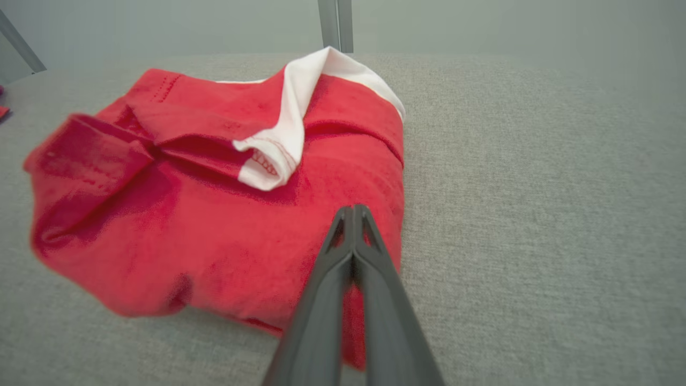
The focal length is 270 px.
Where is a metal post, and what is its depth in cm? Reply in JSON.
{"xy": [335, 24], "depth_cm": 60.4}
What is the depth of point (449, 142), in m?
0.181
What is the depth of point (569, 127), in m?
0.186
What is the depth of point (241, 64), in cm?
32.4
